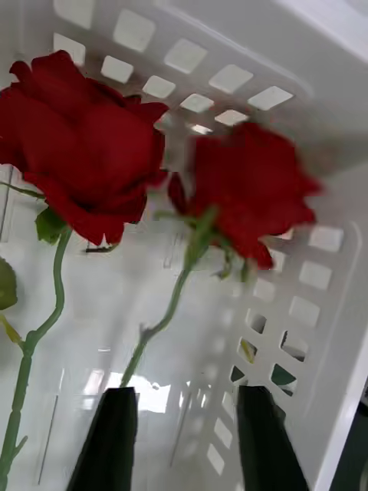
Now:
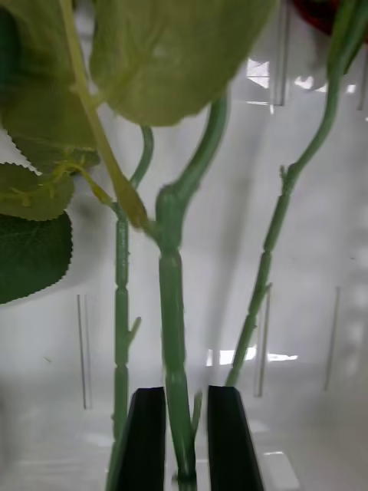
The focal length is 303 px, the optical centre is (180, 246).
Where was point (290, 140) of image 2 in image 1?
[170, 292]
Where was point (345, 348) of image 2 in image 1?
[188, 436]
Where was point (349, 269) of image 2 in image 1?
[199, 380]
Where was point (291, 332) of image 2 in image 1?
[151, 424]
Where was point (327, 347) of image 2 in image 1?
[176, 435]
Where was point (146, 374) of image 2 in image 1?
[24, 461]
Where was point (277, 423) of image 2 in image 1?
out of view
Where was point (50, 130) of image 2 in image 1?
out of view
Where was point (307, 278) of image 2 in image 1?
[168, 386]
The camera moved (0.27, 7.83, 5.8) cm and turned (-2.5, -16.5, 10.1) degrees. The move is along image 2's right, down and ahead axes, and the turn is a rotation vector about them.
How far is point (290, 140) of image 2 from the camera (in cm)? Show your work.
In image 1: (170, 292)
Lens distortion: small
Without the rotation = (170, 292) rotated by (2.5, 16.5, -10.1) degrees = (266, 273)
Shift in y = 273 - 140 = 133 px
Pixels from centre = 273 - 246 = 27 px
Depth = (focal length * move down - pixels from centre * move ahead) / shift = (303 * 7.83 - 27 * 5.8) / 133 = (2372.49 - 156.6) / 133 = 2215.89 / 133 = 16.7 cm
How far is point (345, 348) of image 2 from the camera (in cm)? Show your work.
In image 1: (188, 436)
Lens distortion: small
Without the rotation = (188, 436) rotated by (2.5, 16.5, -10.1) degrees = (311, 418)
Shift in y = 418 - 348 = 70 px
Pixels from centre = 418 - 246 = 172 px
Depth = (focal length * move down - pixels from centre * move ahead) / shift = (303 * 7.83 - 172 * 5.8) / 70 = (2372.49 - 997.6) / 70 = 1374.89 / 70 = 19.6 cm
